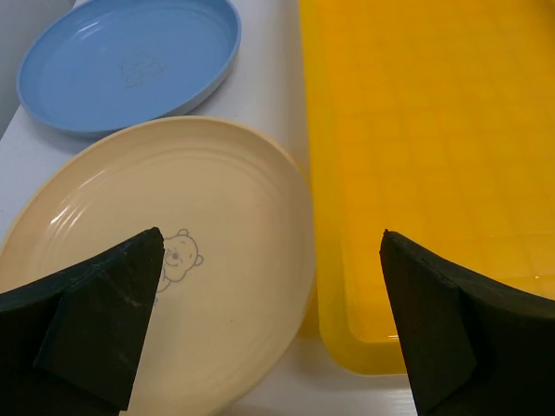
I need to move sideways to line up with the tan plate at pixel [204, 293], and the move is 0.046 m left.
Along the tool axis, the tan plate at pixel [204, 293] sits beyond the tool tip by 0.017 m.
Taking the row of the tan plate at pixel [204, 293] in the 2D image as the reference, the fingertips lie above it.
